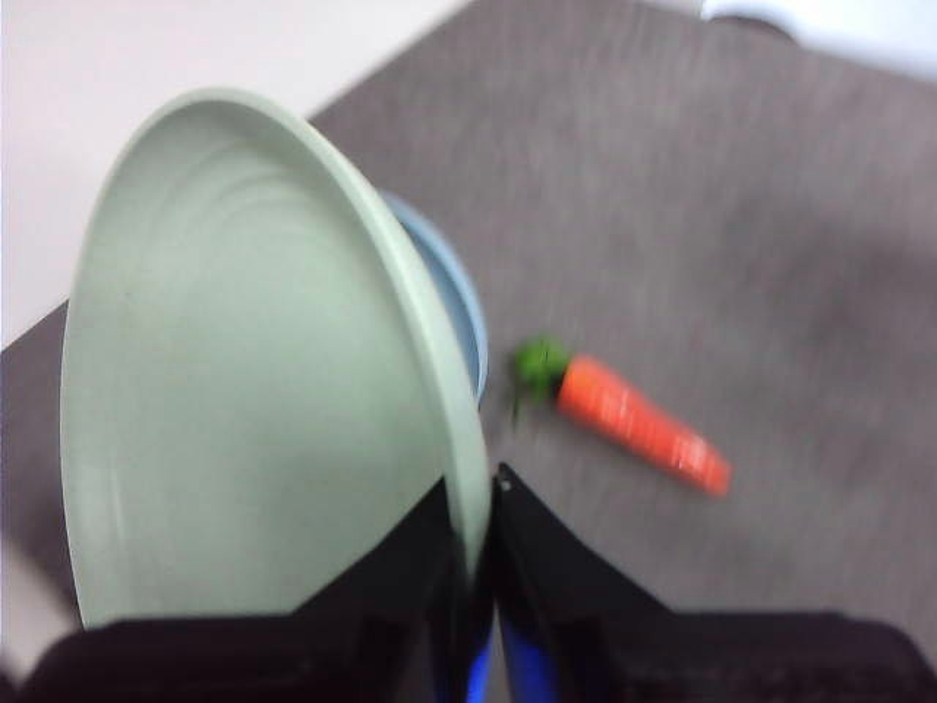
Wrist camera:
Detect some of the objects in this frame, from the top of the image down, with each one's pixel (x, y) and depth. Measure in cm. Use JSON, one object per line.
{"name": "light blue bowl", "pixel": [458, 295], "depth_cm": 42.1}
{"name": "orange toy carrot", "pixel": [586, 390], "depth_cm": 50.0}

